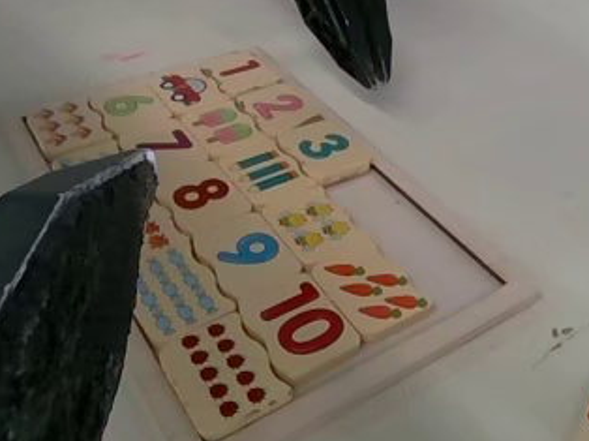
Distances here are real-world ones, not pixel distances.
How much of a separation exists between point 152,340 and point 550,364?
0.398 ft

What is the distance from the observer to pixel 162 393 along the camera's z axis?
0.717 feet

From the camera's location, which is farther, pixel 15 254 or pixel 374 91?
pixel 374 91

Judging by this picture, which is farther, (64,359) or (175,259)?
(175,259)

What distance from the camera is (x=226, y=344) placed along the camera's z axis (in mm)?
228

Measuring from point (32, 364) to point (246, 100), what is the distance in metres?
0.270

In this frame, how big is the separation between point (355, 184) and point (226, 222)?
54mm

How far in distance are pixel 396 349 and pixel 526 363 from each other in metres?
0.040

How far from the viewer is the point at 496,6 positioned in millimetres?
417

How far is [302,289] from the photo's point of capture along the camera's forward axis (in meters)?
0.245

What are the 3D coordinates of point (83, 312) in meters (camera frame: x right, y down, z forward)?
(-0.022, 0.009, 0.080)

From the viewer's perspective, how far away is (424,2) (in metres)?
0.420

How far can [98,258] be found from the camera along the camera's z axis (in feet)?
0.275

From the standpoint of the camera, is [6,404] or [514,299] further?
[514,299]

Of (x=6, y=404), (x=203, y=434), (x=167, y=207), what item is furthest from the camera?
(x=167, y=207)

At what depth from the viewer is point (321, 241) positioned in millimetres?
263

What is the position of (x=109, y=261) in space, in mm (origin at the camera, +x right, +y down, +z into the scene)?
(-21, 5, 88)

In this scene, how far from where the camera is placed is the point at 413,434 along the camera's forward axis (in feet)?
0.686

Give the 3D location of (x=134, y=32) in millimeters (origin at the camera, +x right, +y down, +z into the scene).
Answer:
(-86, -101, 388)

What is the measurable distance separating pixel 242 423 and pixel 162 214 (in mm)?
91

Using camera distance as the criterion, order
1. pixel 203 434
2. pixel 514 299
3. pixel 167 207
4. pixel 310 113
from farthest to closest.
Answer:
pixel 310 113, pixel 167 207, pixel 514 299, pixel 203 434

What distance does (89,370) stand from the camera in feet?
0.269

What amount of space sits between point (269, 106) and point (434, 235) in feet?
0.337
